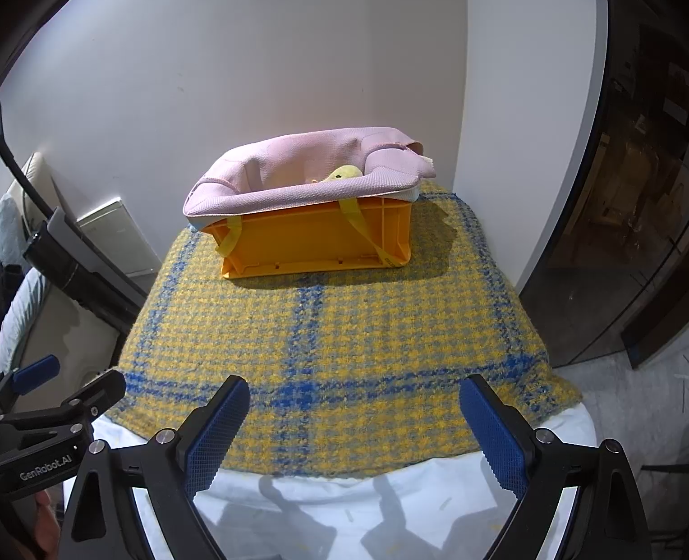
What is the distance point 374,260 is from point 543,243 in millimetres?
248

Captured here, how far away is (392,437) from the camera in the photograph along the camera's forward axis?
0.839ft

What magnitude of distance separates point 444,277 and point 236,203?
29.6 cm

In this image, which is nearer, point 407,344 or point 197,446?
point 197,446

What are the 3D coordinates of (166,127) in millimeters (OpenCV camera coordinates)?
(-350, -304, 403)

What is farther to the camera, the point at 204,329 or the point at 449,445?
the point at 204,329

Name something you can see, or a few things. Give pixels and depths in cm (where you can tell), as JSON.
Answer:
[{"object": "dark glass cabinet", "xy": [621, 217]}, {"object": "small yellow soft toy", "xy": [343, 173]}, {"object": "orange plastic crate", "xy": [314, 244], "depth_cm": 37.0}, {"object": "pink fabric bag", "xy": [269, 194], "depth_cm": 29.9}]

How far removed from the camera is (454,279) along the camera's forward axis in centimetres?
37.9

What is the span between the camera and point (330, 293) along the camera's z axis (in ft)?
1.269

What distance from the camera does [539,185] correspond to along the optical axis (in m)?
0.278

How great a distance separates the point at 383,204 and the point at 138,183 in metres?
0.556

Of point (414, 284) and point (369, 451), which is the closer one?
point (369, 451)

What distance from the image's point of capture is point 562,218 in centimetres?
27.4

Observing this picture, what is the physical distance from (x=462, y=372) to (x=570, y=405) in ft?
0.501

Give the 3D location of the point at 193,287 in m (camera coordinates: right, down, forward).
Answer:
(-0.253, 0.010, 0.417)

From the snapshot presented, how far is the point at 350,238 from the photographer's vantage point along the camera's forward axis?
363 mm

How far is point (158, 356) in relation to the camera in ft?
1.126

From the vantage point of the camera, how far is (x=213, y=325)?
366mm
